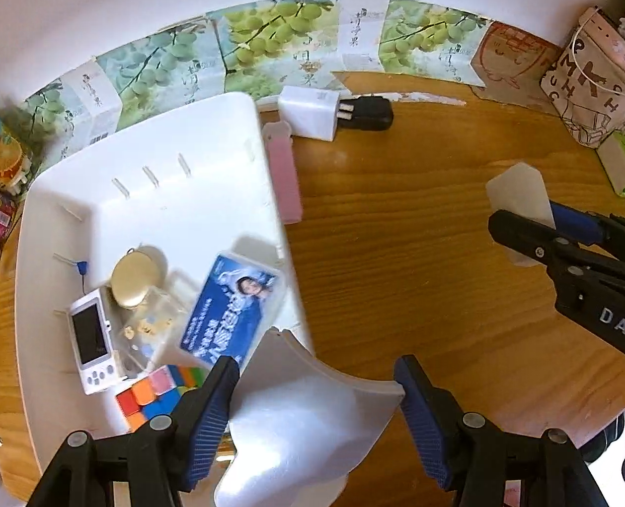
Question: What's the range from the camera to pixel 189,74? I need it in centimeters. Round it.
Answer: Around 33 cm.

Question: Compute the depth of pixel 407,379 in camera coordinates. I need it in centimeters. Round it.
Answer: Around 10 cm.

Question: Tell me the distance between pixel 358,311 and pixel 331,72. I need it in centimeters. Round it.
Answer: Around 30 cm.

Question: Let me know the depth of pixel 331,72. I need it in centimeters. Round it.
Answer: Around 35 cm.

Question: Report the depth value at pixel 487,295. I need it in centimeters. Round it.
Answer: Around 25 cm.

Question: I'd like the distance from the camera to pixel 358,311. I need it in centimeters. Round it.
Answer: Around 25 cm.

Question: Estimate how far from the lens pixel 352,34 is. I need it in centimeters. Round it.
Answer: Around 32 cm.

